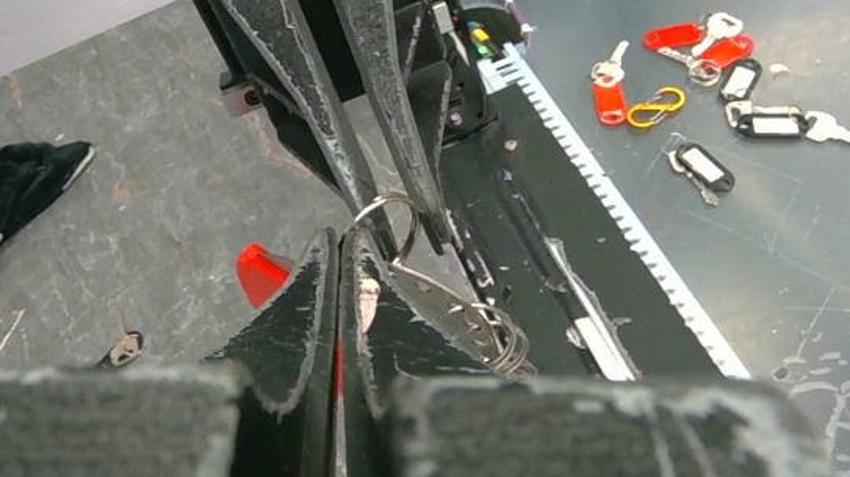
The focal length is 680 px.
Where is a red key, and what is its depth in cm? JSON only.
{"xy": [673, 36], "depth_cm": 58.6}
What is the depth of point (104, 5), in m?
0.831
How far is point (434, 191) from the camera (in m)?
0.156
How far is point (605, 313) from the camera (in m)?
0.463
